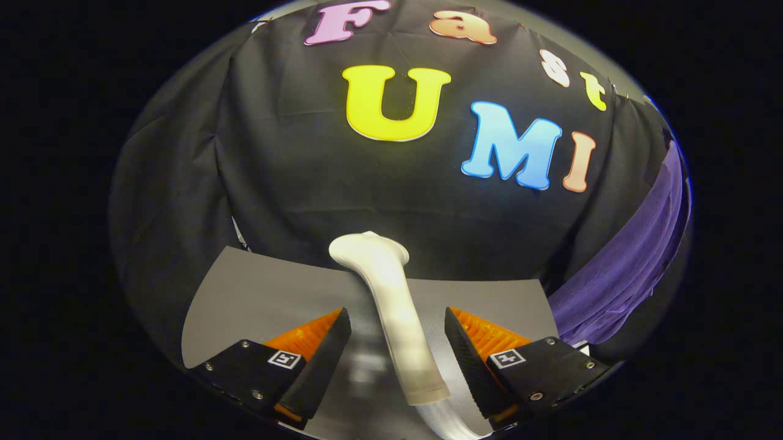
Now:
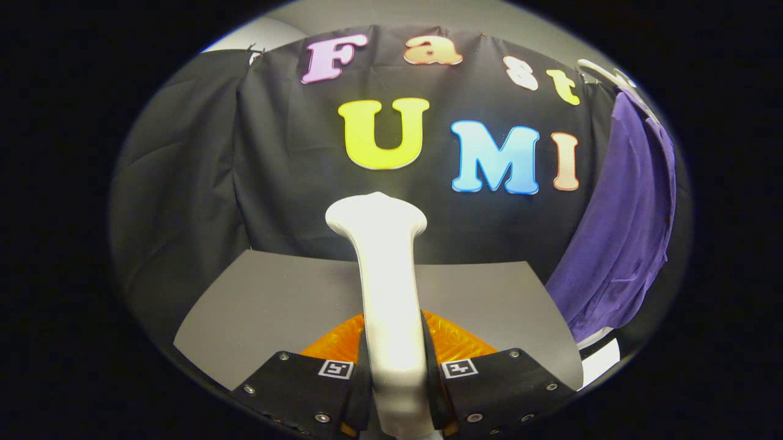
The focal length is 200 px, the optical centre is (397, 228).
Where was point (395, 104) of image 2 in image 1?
[411, 72]
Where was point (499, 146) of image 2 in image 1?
[519, 135]
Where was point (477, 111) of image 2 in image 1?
[502, 95]
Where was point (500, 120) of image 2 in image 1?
[525, 109]
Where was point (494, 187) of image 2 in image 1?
[505, 176]
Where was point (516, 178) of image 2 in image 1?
[529, 170]
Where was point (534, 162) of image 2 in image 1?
[551, 158]
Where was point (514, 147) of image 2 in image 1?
[534, 139]
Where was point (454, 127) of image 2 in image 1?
[474, 107]
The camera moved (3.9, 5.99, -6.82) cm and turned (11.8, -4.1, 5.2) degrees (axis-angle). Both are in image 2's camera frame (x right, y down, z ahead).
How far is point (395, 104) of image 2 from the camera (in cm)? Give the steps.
In image 1: (411, 72)
Lens distortion: too large to triangulate
Estimated depth ≈ 56.9 cm
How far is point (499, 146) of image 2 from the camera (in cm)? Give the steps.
In image 1: (519, 135)
Lens distortion: too large to triangulate
Estimated depth ≈ 61.4 cm
